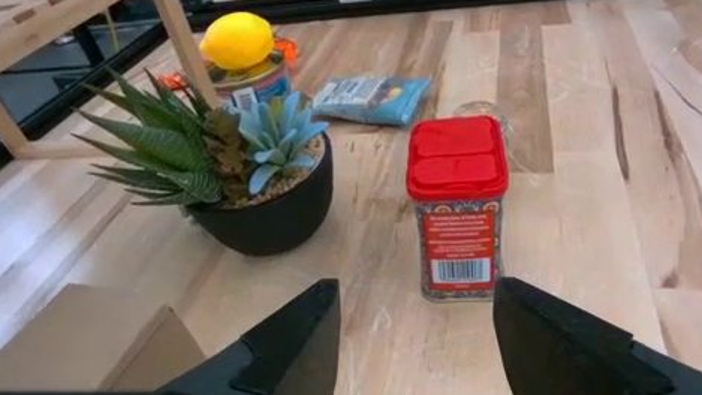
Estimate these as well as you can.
Approaching the plant at (276, 127) to sweep it apart from the red lid at (455, 148): come at it from the right or left, in camera terms?
Answer:
right
Turn this picture through a half turn: is the potted succulent at (229, 163) then on the left or right of it?
Answer:
right
In a horizontally flipped copy of this photo, which side would the blue packet at (368, 99) be on compared with the potted succulent at (229, 163), left or right?
Answer:
left
If the camera focused exactly on the potted succulent at (229, 163), would the blue packet at (368, 99) be blurred because it lies behind the focus or in front of the focus?
Answer:
behind the focus
Which way in the image would the plant at (276, 127) need to slide to cover the red lid at (455, 148), left or right?
Answer:
right
With view-space z negative in front of the camera, would the blue packet at (368, 99) or the plant at (276, 127) have a z of greater magnitude? Answer the blue packet at (368, 99) or the plant at (276, 127).
Answer:
the blue packet
